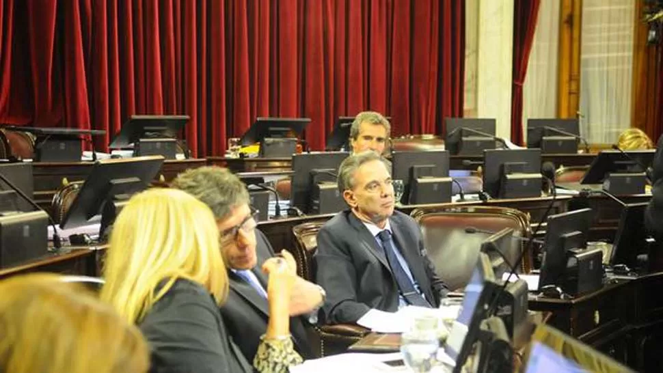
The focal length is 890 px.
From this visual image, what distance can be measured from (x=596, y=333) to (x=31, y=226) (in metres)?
2.21

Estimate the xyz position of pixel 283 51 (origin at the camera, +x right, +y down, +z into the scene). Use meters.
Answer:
(-0.54, -1.52, 10.11)

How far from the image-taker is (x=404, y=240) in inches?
146

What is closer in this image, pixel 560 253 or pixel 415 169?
pixel 560 253

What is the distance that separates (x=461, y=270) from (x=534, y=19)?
7.64 m

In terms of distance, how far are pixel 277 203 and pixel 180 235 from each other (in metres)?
3.12

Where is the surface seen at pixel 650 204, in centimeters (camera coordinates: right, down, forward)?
(142, 8, 398)

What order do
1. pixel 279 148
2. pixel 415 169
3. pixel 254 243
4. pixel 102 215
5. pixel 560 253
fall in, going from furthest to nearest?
1. pixel 279 148
2. pixel 415 169
3. pixel 102 215
4. pixel 560 253
5. pixel 254 243

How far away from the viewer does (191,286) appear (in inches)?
72.6

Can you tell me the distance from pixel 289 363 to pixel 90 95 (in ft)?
22.2

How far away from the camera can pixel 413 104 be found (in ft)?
36.9

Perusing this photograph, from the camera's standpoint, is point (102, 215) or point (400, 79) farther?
point (400, 79)

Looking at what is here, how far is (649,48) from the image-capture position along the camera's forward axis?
11.1 meters

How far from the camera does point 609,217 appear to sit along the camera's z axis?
6.20 meters

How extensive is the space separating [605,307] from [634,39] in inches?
326

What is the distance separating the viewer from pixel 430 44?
36.9 feet

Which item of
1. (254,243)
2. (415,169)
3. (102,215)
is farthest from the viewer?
(415,169)

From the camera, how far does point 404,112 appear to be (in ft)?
36.6

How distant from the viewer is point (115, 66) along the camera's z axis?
8617 mm

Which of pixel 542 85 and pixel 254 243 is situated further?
pixel 542 85

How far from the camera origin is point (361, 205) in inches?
143

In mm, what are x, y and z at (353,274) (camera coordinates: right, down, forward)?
(87, 343, 3494)

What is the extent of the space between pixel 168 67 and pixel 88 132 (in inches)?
106
